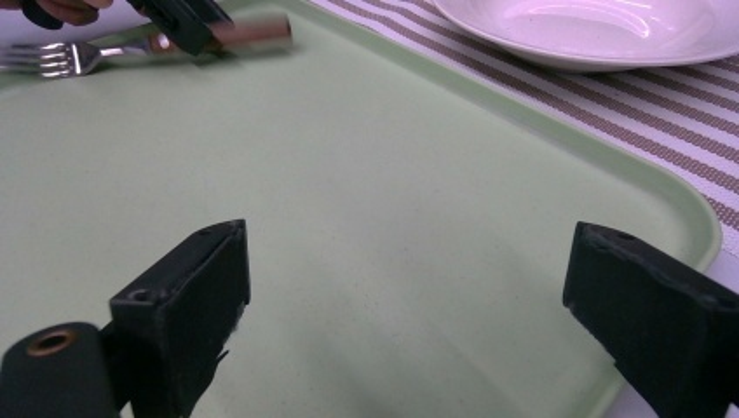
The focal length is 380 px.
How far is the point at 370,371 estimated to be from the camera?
12.9cm

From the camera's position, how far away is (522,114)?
0.205 meters

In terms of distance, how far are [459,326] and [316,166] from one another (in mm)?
107

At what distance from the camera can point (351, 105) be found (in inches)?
9.09

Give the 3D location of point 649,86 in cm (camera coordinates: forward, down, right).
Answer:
(23.2, -7.7, 17.4)

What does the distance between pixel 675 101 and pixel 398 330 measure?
217 millimetres

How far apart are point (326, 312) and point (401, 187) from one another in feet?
0.236

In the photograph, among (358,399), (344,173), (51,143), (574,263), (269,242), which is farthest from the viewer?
(51,143)

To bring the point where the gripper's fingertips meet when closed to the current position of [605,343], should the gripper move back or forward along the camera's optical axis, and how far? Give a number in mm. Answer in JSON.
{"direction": "back", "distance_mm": 30}

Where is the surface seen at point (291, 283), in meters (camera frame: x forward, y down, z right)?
(0.154, 0.030, -0.031)

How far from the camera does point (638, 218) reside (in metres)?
0.163

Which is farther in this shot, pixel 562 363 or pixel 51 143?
pixel 51 143

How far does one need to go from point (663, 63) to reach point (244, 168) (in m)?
0.217

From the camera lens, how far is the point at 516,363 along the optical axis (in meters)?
0.128

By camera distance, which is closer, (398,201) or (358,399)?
(358,399)

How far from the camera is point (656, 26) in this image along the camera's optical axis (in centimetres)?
26.0

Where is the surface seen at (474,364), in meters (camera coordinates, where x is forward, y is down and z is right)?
(0.128, 0.053, 0.036)

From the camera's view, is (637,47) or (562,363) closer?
(562,363)

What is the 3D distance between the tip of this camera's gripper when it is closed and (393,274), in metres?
0.044

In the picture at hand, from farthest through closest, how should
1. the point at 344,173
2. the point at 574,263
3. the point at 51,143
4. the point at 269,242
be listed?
the point at 51,143, the point at 344,173, the point at 269,242, the point at 574,263

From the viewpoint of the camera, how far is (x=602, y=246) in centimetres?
8.2

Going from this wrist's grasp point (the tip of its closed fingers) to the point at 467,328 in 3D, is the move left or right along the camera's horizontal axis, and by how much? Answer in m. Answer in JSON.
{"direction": "right", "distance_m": 0.027}

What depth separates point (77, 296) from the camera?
0.511 ft

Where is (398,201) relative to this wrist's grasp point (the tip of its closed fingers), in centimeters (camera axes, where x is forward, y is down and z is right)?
(6.6, -1.2, 0.5)

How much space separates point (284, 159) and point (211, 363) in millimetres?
144

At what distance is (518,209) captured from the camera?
17.0cm

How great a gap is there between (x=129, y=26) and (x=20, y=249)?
247 millimetres
